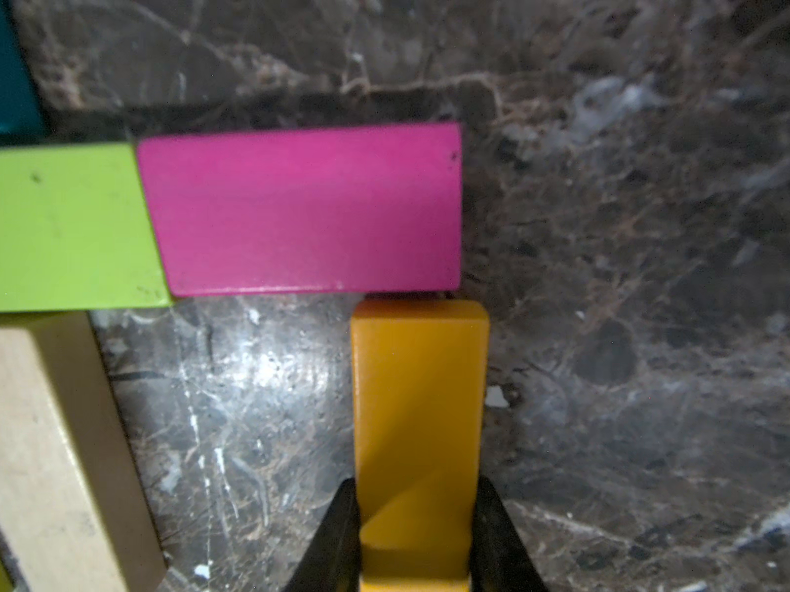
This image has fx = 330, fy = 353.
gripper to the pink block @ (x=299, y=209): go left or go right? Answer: left
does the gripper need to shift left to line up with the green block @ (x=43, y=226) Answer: yes
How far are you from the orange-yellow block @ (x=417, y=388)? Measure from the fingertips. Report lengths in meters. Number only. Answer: 0.041
